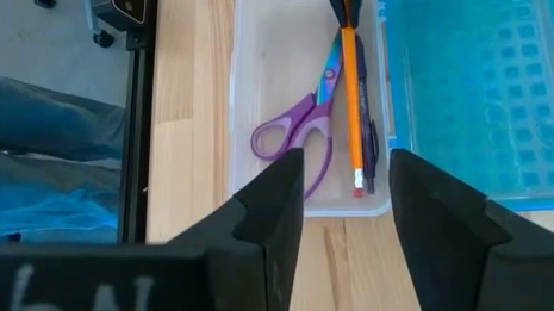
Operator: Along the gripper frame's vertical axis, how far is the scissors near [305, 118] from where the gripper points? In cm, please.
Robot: Down by 7.2 centimetres.
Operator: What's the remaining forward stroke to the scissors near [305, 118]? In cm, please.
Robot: 22.3 centimetres.
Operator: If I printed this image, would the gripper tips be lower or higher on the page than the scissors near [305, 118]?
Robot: Lower.
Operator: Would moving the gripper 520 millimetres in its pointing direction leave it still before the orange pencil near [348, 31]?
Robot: No.
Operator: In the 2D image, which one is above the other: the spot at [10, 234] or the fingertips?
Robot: The fingertips.
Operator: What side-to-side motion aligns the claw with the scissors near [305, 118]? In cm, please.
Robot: Left by 1.3 centimetres.
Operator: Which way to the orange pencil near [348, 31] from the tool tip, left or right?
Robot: Right.
